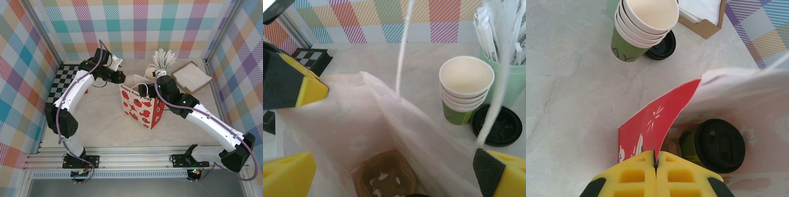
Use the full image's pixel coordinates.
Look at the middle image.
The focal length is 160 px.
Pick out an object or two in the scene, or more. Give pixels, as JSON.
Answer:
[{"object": "brown cardboard carrier", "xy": [384, 178]}]

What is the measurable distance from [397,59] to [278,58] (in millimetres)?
449

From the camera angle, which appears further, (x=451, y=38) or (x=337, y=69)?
(x=337, y=69)

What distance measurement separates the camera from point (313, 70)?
1.985ft

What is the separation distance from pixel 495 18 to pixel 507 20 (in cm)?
1.8

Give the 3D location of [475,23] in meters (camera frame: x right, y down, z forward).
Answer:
(0.137, -0.125, 0.266)

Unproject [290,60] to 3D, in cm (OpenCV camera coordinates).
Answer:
(-11.2, -4.2, 17.5)

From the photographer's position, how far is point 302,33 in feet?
2.438

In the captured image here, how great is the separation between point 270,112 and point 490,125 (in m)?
0.627

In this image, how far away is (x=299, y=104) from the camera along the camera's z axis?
170mm

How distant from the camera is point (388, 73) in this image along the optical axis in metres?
0.546

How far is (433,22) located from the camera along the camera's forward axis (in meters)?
0.515

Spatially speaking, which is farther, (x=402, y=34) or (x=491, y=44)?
(x=402, y=34)

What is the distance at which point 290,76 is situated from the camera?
15.9cm

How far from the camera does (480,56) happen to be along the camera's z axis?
311mm

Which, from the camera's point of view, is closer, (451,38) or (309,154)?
(309,154)

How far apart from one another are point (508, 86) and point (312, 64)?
2.044 ft

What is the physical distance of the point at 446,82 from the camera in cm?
30.5
